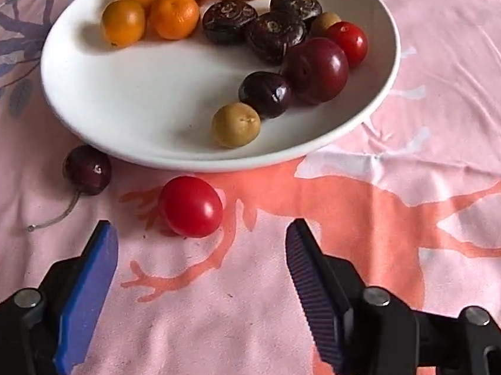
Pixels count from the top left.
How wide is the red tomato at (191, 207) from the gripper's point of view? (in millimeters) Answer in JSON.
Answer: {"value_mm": 31}
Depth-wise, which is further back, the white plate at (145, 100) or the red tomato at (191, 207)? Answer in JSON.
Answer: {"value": "white plate"}
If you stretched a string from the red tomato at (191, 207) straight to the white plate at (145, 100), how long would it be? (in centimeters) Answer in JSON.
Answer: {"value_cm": 9.5}
